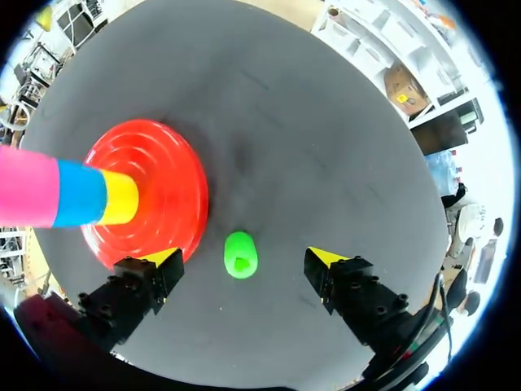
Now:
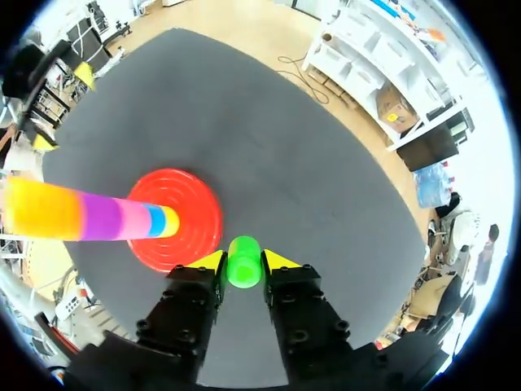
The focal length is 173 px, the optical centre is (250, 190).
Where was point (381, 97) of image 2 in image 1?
[390, 77]
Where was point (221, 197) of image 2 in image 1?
[207, 158]
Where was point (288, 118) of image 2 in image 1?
[303, 62]
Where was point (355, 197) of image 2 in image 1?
[390, 168]
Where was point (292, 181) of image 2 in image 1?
[315, 137]
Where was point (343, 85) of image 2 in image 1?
[350, 60]
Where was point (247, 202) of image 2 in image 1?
[249, 165]
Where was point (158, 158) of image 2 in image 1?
[126, 113]
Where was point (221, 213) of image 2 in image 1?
[206, 183]
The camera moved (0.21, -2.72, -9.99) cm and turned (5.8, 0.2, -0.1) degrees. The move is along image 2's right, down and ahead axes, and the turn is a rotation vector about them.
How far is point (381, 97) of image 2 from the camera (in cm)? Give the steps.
Match in image 1: (390, 77)
Lens distortion: too large to triangulate
Estimated depth ≈ 96.8 cm
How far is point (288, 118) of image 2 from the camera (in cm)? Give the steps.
Match in image 1: (303, 62)
Lens distortion: too large to triangulate
Estimated depth ≈ 31.0 cm
